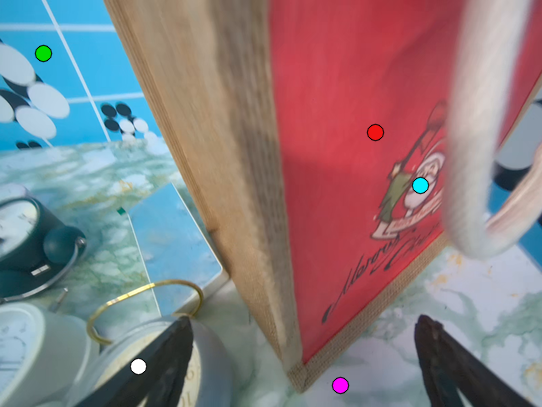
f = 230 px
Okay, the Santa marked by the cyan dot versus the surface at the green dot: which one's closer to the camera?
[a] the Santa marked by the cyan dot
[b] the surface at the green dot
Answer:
a
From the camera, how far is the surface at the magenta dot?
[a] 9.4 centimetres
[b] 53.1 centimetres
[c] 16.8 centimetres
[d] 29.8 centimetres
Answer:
c
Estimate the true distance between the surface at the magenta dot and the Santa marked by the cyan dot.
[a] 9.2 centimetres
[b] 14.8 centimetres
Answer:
b
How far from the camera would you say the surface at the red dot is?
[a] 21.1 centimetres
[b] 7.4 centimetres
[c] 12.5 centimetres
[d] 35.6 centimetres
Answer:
b
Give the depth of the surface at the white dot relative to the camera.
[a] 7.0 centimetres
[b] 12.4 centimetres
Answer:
a
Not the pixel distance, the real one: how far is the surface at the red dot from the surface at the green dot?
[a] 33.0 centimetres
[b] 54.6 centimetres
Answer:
b
